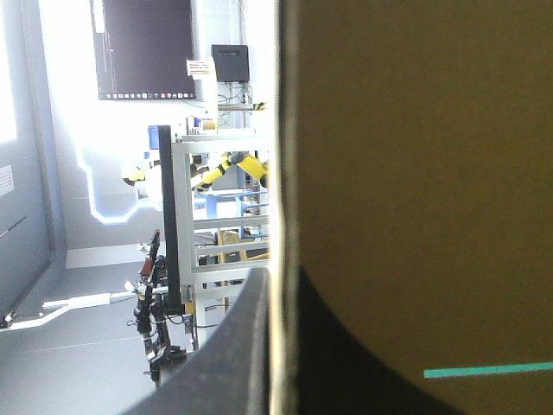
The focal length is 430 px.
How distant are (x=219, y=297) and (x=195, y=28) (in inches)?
194.28

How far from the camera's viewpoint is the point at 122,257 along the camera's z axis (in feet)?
21.27

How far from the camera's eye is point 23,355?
4.06 m

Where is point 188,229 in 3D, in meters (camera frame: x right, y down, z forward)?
(-0.355, 0.183, 1.798)

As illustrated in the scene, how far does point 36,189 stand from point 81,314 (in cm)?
209.2

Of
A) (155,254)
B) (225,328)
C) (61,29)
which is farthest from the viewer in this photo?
(61,29)

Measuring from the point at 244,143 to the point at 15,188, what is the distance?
4.60 m

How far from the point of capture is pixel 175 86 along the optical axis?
20.307 feet

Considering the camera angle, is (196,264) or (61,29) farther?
(61,29)

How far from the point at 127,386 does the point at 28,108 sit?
394.3cm

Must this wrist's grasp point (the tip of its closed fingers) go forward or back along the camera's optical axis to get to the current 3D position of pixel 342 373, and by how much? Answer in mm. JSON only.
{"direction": "back", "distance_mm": 52}

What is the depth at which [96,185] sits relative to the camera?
635.2 cm

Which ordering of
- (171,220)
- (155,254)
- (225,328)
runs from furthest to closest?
(155,254), (171,220), (225,328)

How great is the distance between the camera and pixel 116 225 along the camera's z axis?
658.4 cm

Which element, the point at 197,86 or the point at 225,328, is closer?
the point at 225,328

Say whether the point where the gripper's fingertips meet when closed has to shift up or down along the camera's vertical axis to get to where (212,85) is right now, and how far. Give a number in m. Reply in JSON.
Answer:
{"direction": "up", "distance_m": 0.855}

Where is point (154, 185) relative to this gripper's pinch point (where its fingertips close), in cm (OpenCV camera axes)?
(-63.9, -3.6, 217.6)

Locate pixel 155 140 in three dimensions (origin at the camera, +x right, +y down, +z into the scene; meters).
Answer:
(-0.621, -0.243, 2.271)

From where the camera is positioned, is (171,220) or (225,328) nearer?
(225,328)

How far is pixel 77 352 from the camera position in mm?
4111

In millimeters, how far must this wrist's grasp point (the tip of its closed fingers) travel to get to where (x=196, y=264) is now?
1869

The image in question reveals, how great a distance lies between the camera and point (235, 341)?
0.08 metres

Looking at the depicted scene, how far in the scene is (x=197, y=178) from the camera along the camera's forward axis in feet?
12.05

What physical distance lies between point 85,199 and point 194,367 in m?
6.88

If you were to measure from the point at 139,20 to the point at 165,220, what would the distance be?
16.462 feet

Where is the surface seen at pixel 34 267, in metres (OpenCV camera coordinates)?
(-3.142, 1.076, 5.699)

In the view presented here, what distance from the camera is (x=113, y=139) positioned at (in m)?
6.23
